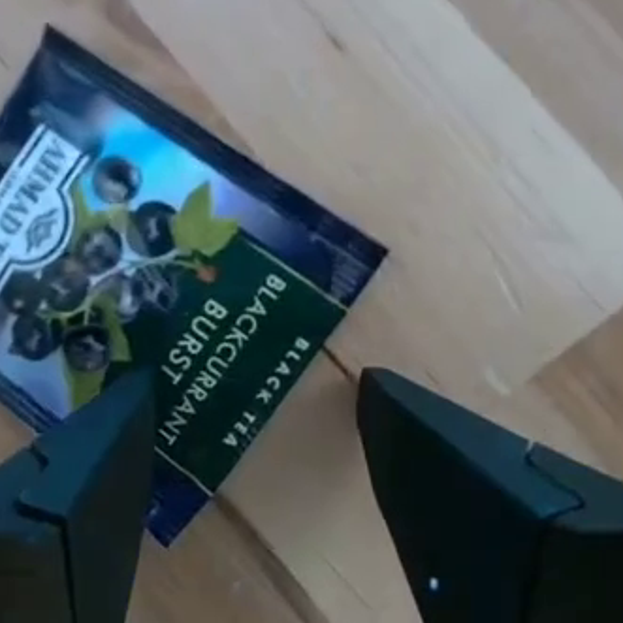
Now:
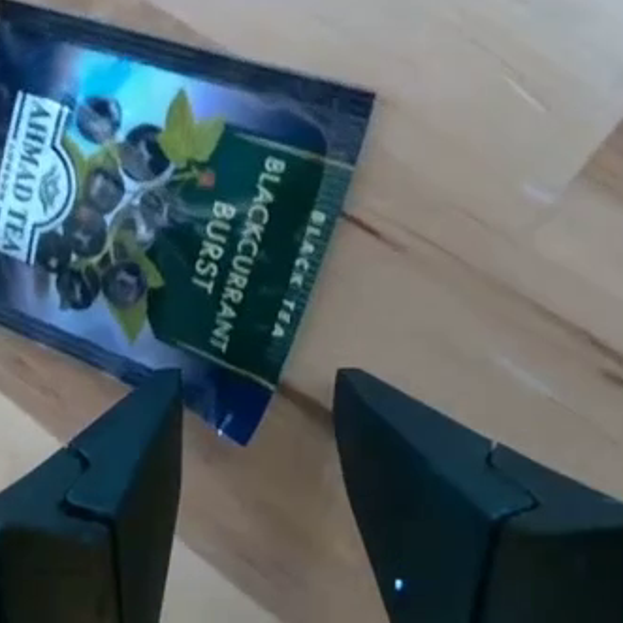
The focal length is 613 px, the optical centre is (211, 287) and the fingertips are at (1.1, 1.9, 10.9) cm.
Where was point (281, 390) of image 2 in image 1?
[217, 499]
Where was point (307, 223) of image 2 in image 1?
[290, 346]
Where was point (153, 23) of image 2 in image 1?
[197, 109]
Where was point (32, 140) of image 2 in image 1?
[39, 176]
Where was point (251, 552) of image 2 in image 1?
out of view
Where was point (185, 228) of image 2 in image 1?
[171, 314]
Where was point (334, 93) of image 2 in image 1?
[351, 237]
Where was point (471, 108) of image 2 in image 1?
[461, 289]
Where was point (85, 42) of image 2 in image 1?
[125, 101]
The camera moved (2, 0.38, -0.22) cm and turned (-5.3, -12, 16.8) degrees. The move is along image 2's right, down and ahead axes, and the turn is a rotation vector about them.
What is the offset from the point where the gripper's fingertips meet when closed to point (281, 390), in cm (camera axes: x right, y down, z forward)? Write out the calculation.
In image 1: (217, 499)
Lens distortion: small
Corrected for the turn = (217, 499) rotated by (5.3, 12, -16.8) degrees = (398, 414)
Disparity in x = 398 - 281 = 117 px
Pixels from centre = 398 - 211 = 187 px
Depth = (focal length * move right - pixels from centre * move ahead) / disparity = (613 * 2 - 187 * (-0.22)) / 117 = (1226 - (-41.14)) / 117 = 1267.14 / 117 = 10.8 cm
Right of the camera = (x - centre x) * depth / focal length = (281 - 211) * 10.8 / 613 = 1.2 cm
Down from the camera = (y - centre y) * depth / focal length = (390 - 287) * 10.8 / 613 = 1.8 cm
Offset = (right, down, depth) - fingertips = (1.2, 1.8, 10.8) - (1.1, 1.9, 10.9) = (0.1, -0.1, -0.1) cm
Is that point where the fingertips would close? yes
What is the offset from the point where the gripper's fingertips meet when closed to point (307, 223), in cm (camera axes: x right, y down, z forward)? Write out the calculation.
In image 1: (290, 346)
Lens distortion: small
Corrected for the turn = (290, 346) rotated by (5.3, 12, -16.8) degrees = (430, 245)
Disparity in x = 430 - 307 = 123 px
Pixels from centre = 430 - 211 = 219 px
Depth = (focal length * move right - pixels from centre * move ahead) / disparity = (613 * 2 - 219 * (-0.22)) / 123 = (1226 - (-48.18)) / 123 = 1274.18 / 123 = 10.4 cm
Right of the camera = (x - centre x) * depth / focal length = (307 - 211) * 10.4 / 613 = 1.6 cm
Down from the camera = (y - centre y) * depth / focal length = (223 - 287) * 10.4 / 613 = -1.1 cm
Offset = (right, down, depth) - fingertips = (1.6, -1.1, 10.4) - (1.1, 1.9, 10.9) = (0.5, -3.0, -0.5) cm
Is that point where the fingertips would close? no
